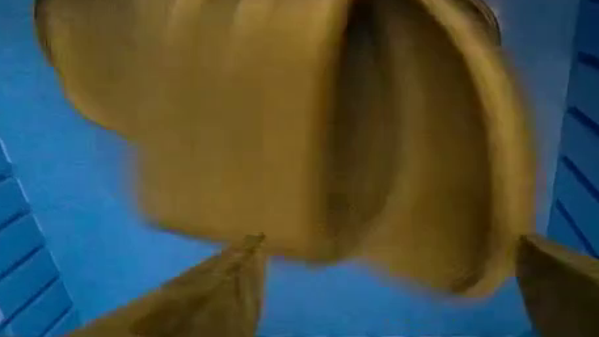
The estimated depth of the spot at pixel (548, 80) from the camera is 23.8 centimeters.
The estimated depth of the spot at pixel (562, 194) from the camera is 24.8 centimeters.
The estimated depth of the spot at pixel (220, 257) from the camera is 9.2 centimeters.
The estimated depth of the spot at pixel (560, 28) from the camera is 22.6 centimeters.
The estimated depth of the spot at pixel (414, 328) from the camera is 33.9 centimeters.
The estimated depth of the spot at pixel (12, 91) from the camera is 31.5 centimeters.
